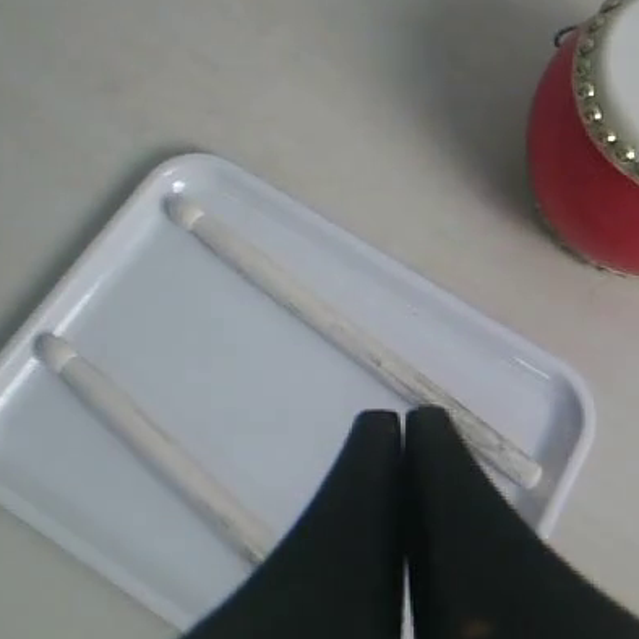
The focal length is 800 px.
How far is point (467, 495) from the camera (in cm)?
9.0
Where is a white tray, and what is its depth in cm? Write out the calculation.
Pixel: (260, 399)
Edges: (164, 619), (382, 254)
Span in the image = √((382 - 164)² + (619 - 254)²) = 425 px
True span ≈ 19.8 cm
Depth = focal length · true span / span in the image = 800 · 19.8 / 425 = 37.3 cm
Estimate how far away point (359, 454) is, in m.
0.100
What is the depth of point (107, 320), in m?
0.404
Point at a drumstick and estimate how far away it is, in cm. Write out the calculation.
Pixel: (386, 367)
Edges: (167, 199), (538, 481)
Span in the image = √((538 - 167)² + (481 - 199)²) = 466 px
True span ≈ 24.0 cm
Depth = focal length · true span / span in the image = 800 · 24.0 / 466 = 41.2 cm
